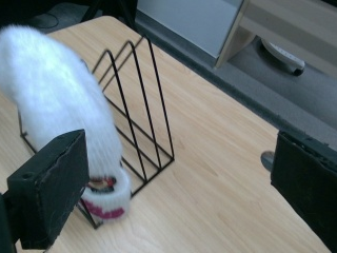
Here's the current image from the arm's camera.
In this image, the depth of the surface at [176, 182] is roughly 359 mm.
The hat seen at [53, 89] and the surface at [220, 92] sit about 389 mm from each other.
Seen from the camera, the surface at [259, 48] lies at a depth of 1888 mm.
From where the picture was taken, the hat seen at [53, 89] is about 199 mm away.
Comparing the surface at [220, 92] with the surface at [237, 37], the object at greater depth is the surface at [237, 37].
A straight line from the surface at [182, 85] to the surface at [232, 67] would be 1265 mm long.
